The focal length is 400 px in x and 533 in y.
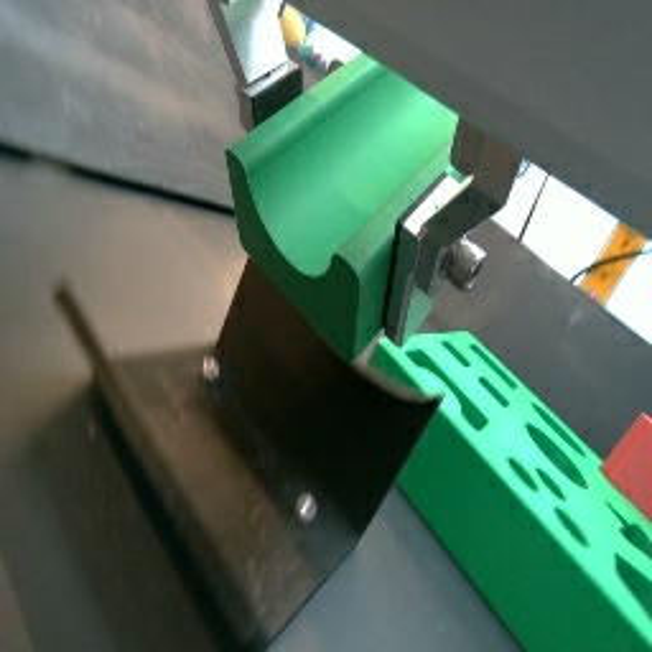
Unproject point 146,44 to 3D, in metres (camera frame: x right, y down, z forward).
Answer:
(-0.161, -0.198, 0.369)

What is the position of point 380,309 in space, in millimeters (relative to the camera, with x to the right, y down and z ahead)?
(19, -4, 125)

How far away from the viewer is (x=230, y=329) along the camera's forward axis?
0.236 m

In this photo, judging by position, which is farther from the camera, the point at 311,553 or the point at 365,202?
the point at 311,553

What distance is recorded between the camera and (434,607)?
0.659 feet

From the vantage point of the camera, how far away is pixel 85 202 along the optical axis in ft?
0.935

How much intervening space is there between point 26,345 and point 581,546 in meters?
0.288

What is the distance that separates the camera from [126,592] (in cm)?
12.8

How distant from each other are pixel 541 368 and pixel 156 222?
0.487 m

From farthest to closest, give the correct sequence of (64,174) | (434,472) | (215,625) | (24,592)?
(64,174) > (434,472) > (215,625) > (24,592)

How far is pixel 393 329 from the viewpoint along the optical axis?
4.92 inches

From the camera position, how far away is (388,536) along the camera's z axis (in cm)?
21.9

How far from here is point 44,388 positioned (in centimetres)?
16.3

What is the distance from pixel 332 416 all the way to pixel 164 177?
262 mm

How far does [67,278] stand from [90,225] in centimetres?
6.1

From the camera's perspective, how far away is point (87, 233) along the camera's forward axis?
259mm

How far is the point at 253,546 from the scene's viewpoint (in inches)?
6.22

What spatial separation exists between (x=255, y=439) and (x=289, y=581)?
2.34 inches

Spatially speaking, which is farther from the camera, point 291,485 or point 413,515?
point 413,515

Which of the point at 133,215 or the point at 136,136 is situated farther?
the point at 136,136

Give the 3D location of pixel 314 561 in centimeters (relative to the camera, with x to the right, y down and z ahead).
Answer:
(-0.2, 7.6, 16.9)

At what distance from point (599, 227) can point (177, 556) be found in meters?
1.597

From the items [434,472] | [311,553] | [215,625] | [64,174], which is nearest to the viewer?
[215,625]
